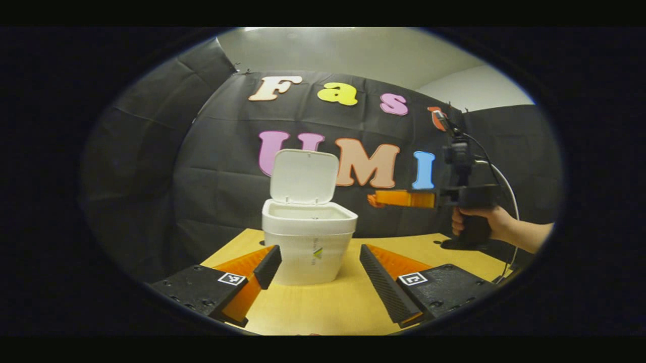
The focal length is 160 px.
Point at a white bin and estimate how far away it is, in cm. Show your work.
Location: (308, 246)
Edge pixels: (261, 216), (357, 218)
Apparent span = √((357 - 261)² + (218 - 216)²) = 96 px
Actual span ≈ 20.4 cm
Depth = focal length · actual span / apparent span = 160 · 20.4 / 96 = 34.0 cm
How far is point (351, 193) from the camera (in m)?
0.794
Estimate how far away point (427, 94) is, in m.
1.335
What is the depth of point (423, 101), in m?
0.785
